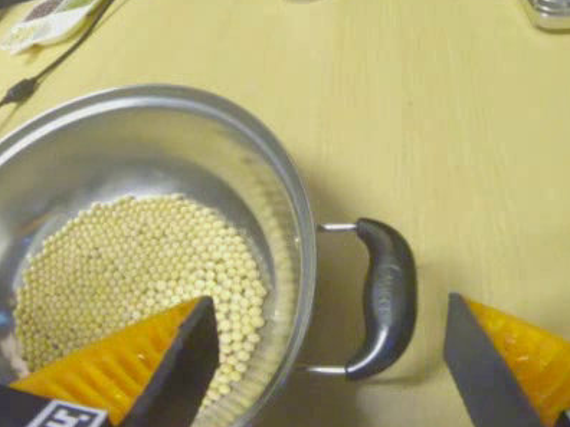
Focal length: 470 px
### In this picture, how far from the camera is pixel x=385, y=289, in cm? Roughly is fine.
~18 cm

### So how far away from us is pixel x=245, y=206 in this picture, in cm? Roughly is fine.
~29 cm

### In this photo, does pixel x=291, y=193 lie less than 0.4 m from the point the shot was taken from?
yes

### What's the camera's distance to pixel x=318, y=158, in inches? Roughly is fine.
~13 in

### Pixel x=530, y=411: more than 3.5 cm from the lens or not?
yes

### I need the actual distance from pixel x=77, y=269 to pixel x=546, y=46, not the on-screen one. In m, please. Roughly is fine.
~0.43 m

